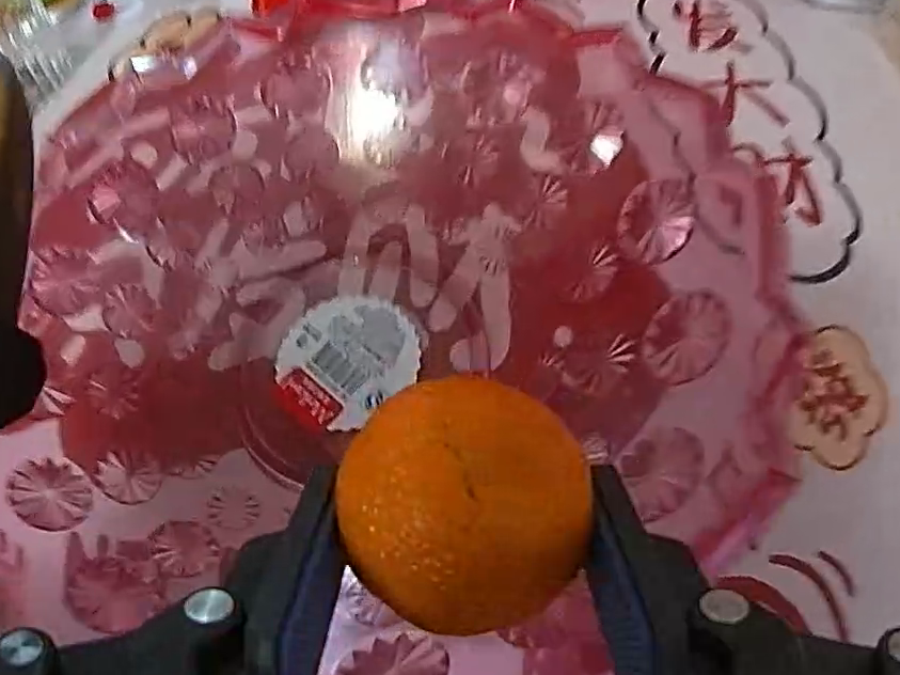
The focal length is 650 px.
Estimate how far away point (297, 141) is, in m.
0.26
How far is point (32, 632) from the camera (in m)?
0.07
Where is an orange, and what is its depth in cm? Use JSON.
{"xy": [463, 489], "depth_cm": 9.3}
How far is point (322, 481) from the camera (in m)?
0.11
